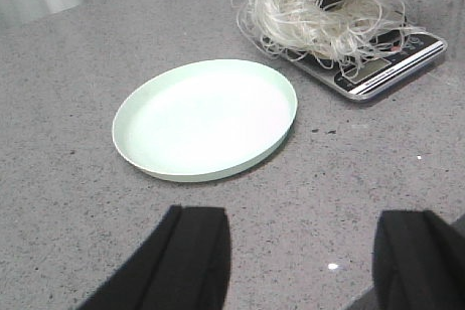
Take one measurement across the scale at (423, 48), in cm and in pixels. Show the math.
Physical span ≈ 14.3 cm
Edge pixels: (321, 82), (443, 55)
Span in the image = √((443 − 321)² + (82 − 55)²) = 125 px
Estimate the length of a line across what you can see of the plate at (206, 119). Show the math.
Physical span ≈ 17.8 cm
Edge pixels: (113, 139), (296, 102)
Span in the image = √((296 − 113)² + (139 − 102)²) = 187 px
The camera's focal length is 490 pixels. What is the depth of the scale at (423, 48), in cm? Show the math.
Distance = focal length × physical span ÷ span in the image = 490 × 14.3 ÷ 125 = 56.1 cm
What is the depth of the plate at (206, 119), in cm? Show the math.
Distance = focal length × physical span ÷ span in the image = 490 × 17.8 ÷ 187 = 46.6 cm
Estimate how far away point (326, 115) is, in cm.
50.3
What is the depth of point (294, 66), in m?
0.574
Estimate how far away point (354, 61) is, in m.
0.535
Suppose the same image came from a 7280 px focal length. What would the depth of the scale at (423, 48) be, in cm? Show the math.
Distance = focal length × physical span ÷ span in the image = 7280 × 14.3 ÷ 125 = 832.8 cm
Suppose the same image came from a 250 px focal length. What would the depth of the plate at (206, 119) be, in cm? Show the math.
Distance = focal length × physical span ÷ span in the image = 250 × 17.8 ÷ 187 = 23.8 cm
